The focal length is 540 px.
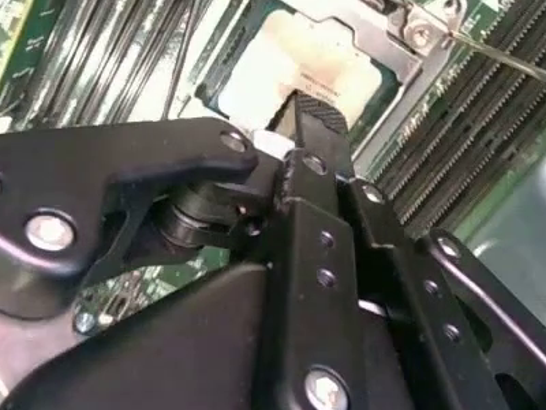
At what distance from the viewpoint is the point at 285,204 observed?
4.15 inches

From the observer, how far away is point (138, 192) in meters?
0.094

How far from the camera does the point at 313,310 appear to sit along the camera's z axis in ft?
0.258

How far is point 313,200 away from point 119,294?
0.417ft

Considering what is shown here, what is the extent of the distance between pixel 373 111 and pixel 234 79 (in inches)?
1.91

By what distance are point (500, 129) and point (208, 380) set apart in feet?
0.516

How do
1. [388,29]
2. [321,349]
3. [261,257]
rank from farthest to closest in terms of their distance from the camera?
[388,29], [261,257], [321,349]

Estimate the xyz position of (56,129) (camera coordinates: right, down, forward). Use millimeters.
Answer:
(-36, -13, 89)

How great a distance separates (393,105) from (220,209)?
0.302ft

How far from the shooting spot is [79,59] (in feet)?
0.569

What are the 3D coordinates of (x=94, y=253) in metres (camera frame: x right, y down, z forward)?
(-0.024, 0.006, 0.074)

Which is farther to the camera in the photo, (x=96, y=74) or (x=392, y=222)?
(x=96, y=74)

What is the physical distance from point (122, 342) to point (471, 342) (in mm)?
56

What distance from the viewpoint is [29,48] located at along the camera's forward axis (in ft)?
0.507

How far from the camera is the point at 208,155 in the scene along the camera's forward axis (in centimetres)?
10.7

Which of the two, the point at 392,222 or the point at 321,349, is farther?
the point at 392,222

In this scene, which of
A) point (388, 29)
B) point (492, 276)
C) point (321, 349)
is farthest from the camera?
point (388, 29)

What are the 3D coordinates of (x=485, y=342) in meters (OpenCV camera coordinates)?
(0.043, 0.027, 0.111)

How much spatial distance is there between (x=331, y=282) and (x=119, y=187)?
38 mm

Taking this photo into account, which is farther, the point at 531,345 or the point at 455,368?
the point at 531,345

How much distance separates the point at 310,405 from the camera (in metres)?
0.064

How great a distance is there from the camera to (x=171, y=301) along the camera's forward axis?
0.078 m

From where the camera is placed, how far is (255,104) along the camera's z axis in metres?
0.178
